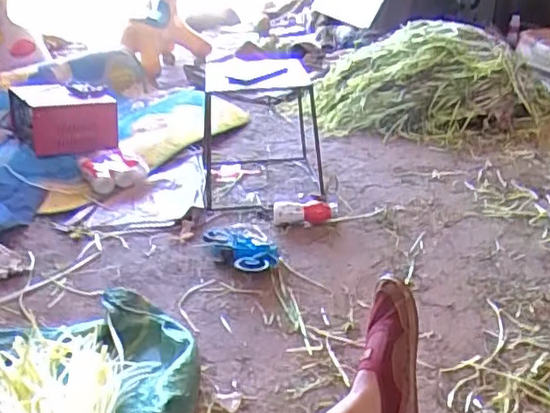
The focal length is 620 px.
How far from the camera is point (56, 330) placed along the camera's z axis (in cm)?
110.4

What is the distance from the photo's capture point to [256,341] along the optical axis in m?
1.082

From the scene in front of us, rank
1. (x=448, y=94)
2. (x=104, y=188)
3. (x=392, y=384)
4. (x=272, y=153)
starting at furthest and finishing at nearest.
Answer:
(x=448, y=94) → (x=272, y=153) → (x=104, y=188) → (x=392, y=384)

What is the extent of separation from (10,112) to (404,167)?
1220 millimetres

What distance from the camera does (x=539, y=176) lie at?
6.031 feet

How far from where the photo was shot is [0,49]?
8.232 feet

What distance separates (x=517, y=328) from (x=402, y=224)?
0.440 metres

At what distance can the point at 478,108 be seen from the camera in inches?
89.47

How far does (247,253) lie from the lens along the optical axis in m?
1.294

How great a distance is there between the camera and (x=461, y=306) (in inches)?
46.30

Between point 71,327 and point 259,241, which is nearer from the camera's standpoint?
point 71,327

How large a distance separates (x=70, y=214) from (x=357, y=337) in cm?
82.0

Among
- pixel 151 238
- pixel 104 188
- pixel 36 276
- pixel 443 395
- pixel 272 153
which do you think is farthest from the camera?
pixel 272 153

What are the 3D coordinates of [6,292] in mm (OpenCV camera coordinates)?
(-529, 170, 1245)

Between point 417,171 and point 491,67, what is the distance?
884mm

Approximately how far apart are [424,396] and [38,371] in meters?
0.597

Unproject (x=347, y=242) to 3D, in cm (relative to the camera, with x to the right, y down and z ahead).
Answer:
(16.4, 8.2, 139.2)

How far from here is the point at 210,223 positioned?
4.883ft

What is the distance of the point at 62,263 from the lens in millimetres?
1347

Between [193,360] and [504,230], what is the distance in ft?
2.921

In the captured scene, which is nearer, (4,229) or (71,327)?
(71,327)

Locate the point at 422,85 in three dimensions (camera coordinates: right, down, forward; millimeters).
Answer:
(560, -457, 2320)

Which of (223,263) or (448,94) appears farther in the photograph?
(448,94)
